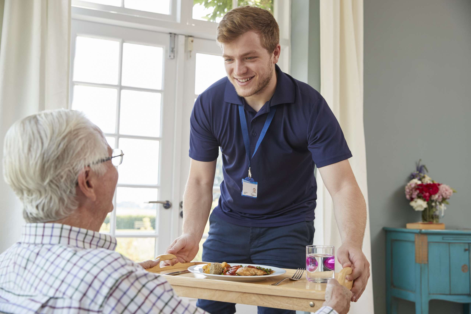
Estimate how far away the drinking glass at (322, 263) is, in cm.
119.9
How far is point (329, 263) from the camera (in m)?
1.201
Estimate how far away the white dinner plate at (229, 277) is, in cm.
116.6
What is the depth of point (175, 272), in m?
1.277
